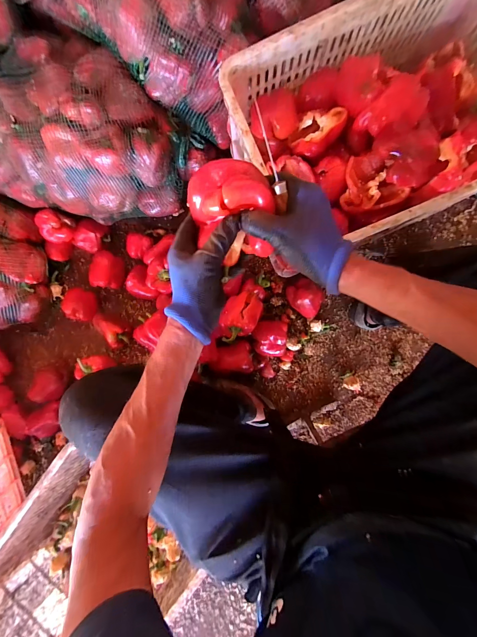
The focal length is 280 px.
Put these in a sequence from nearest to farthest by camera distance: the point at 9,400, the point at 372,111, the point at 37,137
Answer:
the point at 372,111, the point at 37,137, the point at 9,400

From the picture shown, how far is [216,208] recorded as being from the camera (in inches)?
12.45

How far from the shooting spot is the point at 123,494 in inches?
11.64

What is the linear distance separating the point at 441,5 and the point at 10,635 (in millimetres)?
1591

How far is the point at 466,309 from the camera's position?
10.42 inches

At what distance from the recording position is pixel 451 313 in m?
0.27

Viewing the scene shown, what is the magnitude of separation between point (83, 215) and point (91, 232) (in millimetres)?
60

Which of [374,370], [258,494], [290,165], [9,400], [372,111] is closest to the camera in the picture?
[258,494]

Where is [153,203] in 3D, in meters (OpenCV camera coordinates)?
(-0.223, -0.302, 0.739)

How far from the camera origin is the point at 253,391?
742 millimetres

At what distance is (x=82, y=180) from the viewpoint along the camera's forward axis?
659 millimetres

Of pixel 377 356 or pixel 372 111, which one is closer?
pixel 372 111

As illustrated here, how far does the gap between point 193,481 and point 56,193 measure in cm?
72.4

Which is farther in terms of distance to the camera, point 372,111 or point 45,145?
point 45,145

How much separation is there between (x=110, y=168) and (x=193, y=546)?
0.73 meters

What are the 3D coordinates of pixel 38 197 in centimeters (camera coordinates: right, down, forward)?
(-52.2, -31.6, 73.0)

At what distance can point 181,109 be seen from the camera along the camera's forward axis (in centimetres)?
66.0

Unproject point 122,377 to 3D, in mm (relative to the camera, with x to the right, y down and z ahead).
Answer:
(-161, 81, 388)

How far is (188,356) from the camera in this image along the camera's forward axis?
33.9 cm

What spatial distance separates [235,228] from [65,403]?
0.31m

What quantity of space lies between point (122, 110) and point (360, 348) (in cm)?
82.2

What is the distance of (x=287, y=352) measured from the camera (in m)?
0.78

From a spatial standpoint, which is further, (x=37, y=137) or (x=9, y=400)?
(x=9, y=400)
